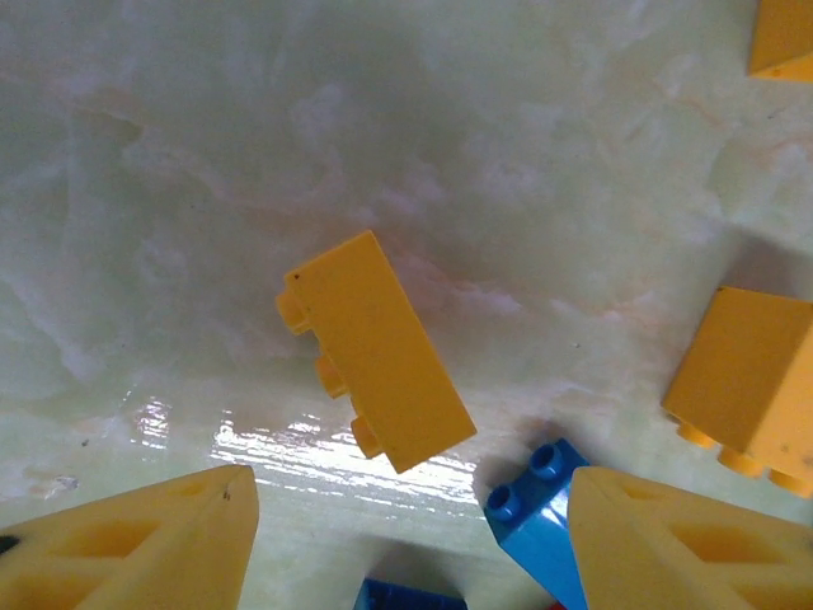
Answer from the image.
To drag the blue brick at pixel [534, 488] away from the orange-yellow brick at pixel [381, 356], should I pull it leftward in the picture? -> no
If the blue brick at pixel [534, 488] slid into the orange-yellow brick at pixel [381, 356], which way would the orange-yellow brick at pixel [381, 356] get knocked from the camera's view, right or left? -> left
